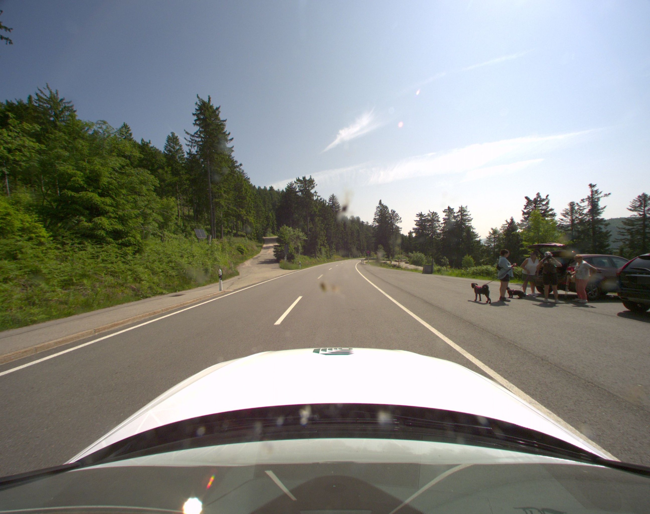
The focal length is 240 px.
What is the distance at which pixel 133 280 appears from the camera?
10.7 m

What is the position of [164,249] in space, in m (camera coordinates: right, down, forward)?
(-11.58, -0.44, 17.05)

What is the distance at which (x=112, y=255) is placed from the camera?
1050 centimetres

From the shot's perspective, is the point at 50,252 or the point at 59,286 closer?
the point at 59,286

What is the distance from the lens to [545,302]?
314 inches

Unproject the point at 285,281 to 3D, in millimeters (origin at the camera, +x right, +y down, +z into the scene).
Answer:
(-2845, 1681, 15829)

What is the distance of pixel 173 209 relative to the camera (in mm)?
18246

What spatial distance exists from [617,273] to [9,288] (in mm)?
16462

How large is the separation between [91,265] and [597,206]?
81.0 m

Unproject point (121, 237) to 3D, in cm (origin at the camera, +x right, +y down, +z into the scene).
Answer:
(-1024, -90, 1198)

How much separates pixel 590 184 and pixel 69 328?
264 ft

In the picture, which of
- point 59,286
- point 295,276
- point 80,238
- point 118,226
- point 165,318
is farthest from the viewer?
point 295,276

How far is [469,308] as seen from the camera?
689 centimetres

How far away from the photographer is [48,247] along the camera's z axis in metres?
8.48

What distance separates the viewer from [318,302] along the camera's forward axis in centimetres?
828

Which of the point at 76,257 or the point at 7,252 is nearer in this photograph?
the point at 7,252

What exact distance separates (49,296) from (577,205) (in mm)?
86301

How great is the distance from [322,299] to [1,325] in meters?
8.24

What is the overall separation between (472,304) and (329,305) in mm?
4458

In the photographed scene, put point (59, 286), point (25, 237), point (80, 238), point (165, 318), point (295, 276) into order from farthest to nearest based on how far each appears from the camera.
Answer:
1. point (295, 276)
2. point (80, 238)
3. point (25, 237)
4. point (59, 286)
5. point (165, 318)

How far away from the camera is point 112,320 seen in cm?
605

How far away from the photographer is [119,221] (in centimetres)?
1191

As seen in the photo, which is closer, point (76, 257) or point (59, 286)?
point (59, 286)
